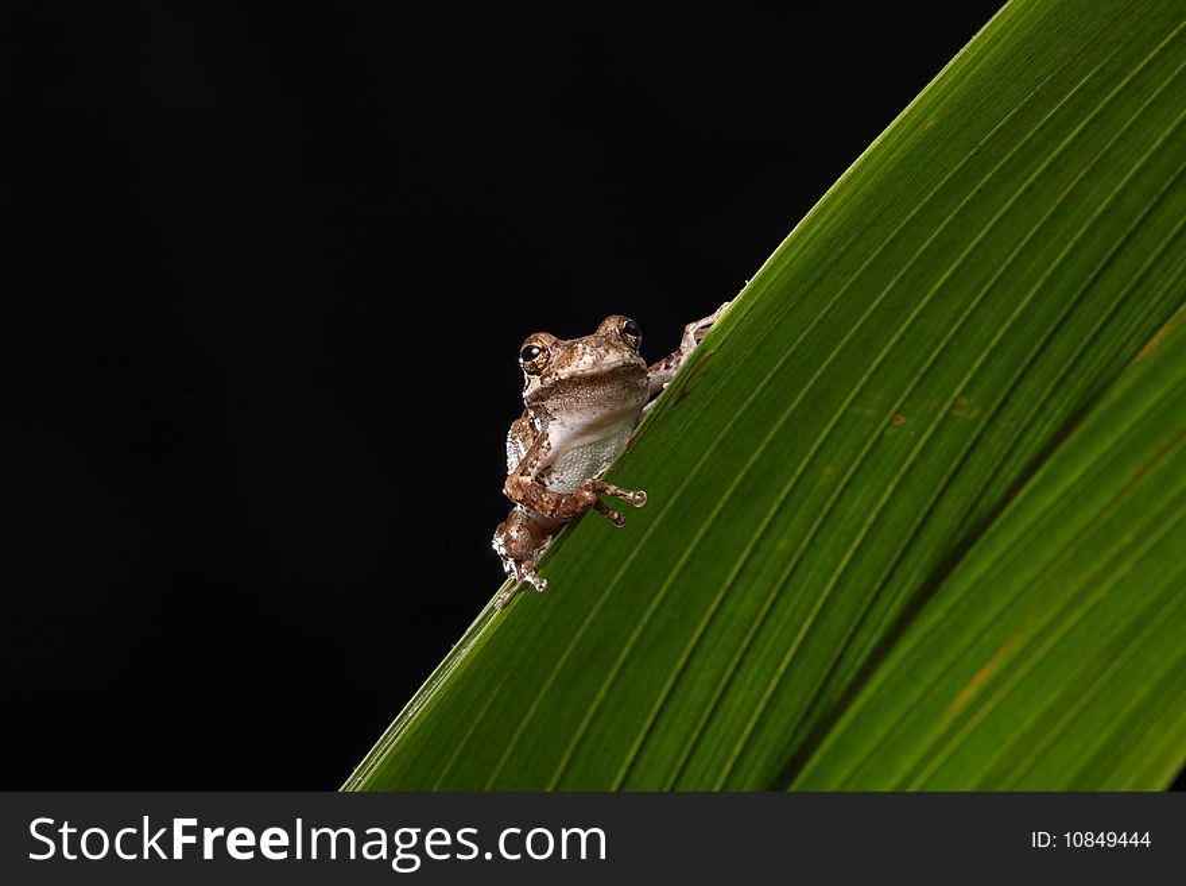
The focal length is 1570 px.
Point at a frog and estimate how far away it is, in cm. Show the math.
Location: (576, 432)
Endpoints: (495, 607), (635, 321)
Span in the image = √((635 - 495)² + (607 - 321)²) = 318 px
Real span ≈ 3.8 cm
Distance from the camera = focal length · real span / span in the image = 1570 · 3.8 / 318 = 18.8 cm
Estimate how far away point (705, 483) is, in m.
0.125
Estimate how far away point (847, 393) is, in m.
0.121
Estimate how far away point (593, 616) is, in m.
0.127
